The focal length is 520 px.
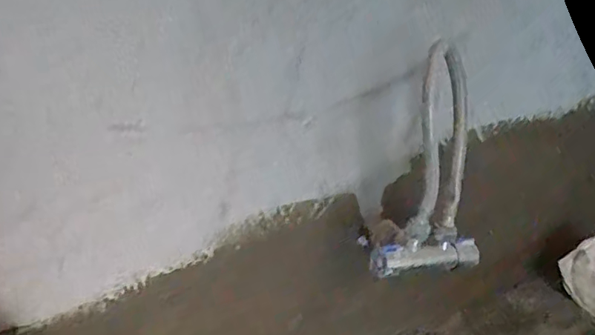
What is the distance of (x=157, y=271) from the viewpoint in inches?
20.12

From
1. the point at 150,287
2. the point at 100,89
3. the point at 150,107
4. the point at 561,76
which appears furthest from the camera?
the point at 561,76

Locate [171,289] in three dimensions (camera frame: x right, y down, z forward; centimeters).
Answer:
(-12.7, 12.3, 52.7)

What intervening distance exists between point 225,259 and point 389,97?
9.81 inches

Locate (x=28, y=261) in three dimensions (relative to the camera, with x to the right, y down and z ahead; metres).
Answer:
(-0.231, 0.080, 0.448)

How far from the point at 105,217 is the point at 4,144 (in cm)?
10.7

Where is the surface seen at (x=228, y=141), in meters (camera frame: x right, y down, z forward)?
(-0.068, -0.026, 0.515)

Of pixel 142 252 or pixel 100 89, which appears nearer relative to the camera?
pixel 100 89

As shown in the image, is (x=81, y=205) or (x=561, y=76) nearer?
(x=81, y=205)

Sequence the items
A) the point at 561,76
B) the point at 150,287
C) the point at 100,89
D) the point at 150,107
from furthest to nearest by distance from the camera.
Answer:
the point at 561,76
the point at 150,287
the point at 150,107
the point at 100,89

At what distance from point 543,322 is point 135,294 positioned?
538 millimetres

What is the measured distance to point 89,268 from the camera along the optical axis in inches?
18.80

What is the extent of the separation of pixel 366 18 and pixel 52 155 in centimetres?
32.5

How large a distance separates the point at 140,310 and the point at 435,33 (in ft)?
1.377

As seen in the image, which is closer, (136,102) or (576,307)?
(136,102)

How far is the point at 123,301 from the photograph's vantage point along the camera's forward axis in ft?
1.656

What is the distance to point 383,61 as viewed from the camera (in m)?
0.555

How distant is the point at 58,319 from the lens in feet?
1.565

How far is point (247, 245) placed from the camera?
1.797 ft

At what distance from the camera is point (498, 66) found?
0.650 m

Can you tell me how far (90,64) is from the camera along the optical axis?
385mm

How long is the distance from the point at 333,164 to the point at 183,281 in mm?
200

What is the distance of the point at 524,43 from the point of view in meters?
0.646
